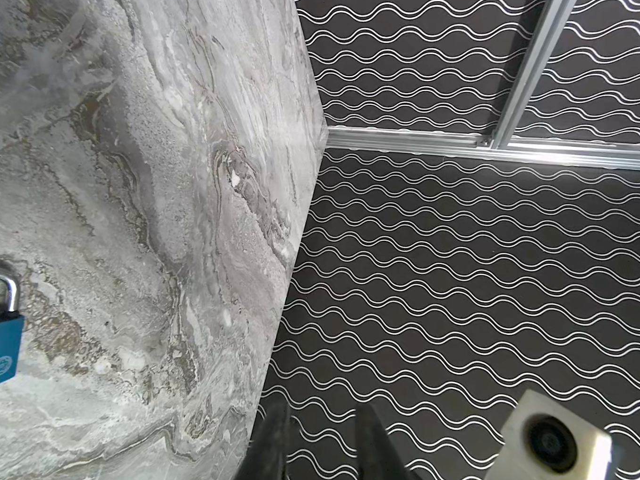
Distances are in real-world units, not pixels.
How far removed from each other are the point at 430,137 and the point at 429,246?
258mm

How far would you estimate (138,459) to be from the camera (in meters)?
0.323

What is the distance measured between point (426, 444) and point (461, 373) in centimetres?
12.6

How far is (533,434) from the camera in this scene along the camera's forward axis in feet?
0.505

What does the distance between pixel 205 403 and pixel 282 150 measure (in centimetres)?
37.2

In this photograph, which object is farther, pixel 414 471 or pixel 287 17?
pixel 414 471

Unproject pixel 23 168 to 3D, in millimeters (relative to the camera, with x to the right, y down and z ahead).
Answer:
(-180, -41, 193)

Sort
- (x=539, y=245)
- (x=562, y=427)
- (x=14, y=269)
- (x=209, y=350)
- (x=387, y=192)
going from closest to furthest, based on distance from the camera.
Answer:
(x=562, y=427)
(x=14, y=269)
(x=209, y=350)
(x=539, y=245)
(x=387, y=192)

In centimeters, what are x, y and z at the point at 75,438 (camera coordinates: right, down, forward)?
(-19.0, 14.4, 25.6)

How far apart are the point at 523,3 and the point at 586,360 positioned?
1.799 ft

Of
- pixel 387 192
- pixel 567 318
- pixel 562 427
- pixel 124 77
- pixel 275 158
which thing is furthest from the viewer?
pixel 387 192

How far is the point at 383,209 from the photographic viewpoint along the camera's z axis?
737 mm

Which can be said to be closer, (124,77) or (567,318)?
(124,77)

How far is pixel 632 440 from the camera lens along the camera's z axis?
1.578 feet

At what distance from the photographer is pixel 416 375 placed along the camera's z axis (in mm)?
586

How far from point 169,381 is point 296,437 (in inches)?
13.33

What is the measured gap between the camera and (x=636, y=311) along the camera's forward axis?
54.3 cm

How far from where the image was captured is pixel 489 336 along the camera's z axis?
1.911 ft

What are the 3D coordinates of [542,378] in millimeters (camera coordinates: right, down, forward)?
(375, 217, 538)

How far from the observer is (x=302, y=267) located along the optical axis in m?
0.728

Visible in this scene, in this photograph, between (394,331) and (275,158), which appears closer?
(275,158)

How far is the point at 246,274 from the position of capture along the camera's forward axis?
47.8cm
